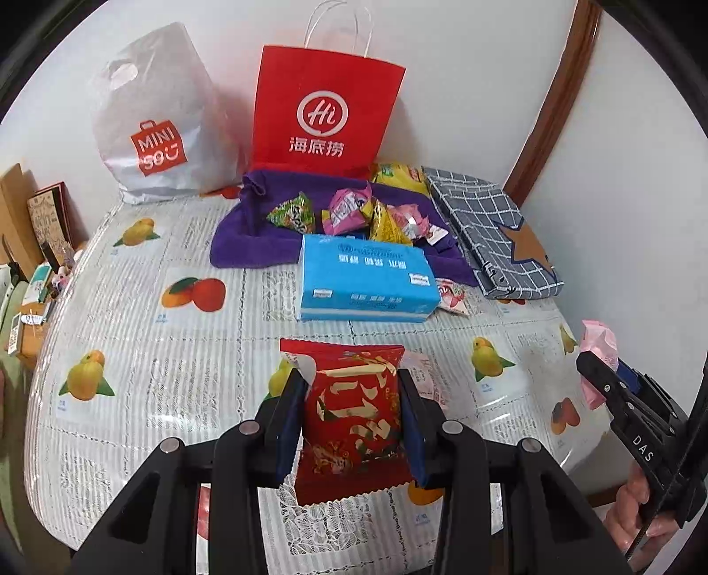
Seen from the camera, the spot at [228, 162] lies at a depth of 40cm.
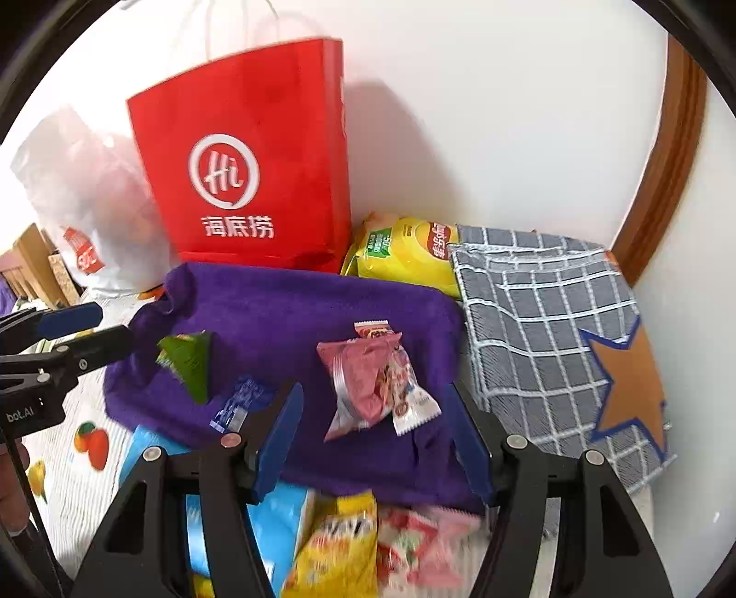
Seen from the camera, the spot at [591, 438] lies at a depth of 20cm.
